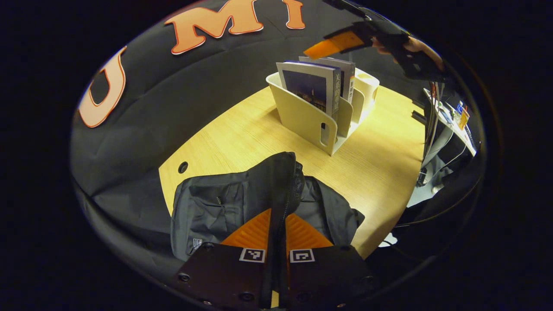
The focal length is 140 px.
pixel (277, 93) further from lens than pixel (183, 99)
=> No
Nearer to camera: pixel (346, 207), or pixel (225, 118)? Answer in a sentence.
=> Between pixel (346, 207) and pixel (225, 118), the one closer to the camera is pixel (346, 207).
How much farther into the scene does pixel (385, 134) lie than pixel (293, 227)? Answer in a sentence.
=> The depth gap between pixel (293, 227) and the farther pixel (385, 134) is 256 millimetres.
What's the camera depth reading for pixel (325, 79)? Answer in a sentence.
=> Pixel (325, 79) sits 223 millimetres from the camera.
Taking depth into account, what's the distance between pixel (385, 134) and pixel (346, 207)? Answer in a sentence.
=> Going straight from pixel (385, 134) to pixel (346, 207) covers 333 millimetres.
